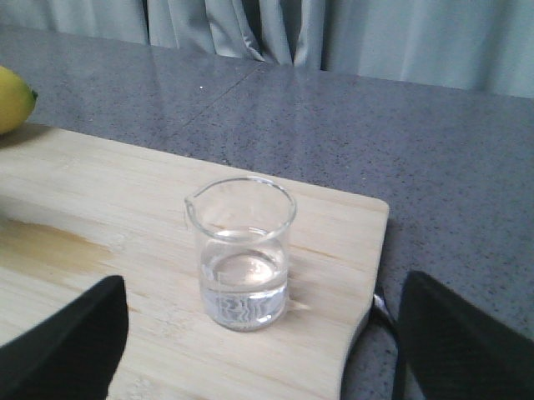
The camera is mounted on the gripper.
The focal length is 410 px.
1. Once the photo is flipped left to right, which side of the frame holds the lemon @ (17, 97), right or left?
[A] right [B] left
[A]
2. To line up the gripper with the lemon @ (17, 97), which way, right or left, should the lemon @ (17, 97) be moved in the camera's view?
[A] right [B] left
[A]
